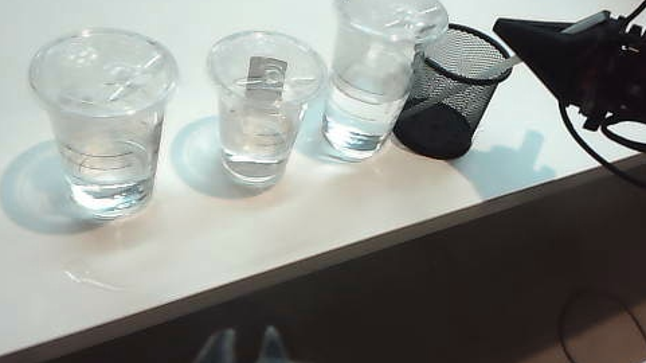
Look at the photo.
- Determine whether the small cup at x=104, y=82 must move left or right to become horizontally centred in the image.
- right
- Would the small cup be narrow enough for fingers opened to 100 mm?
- yep
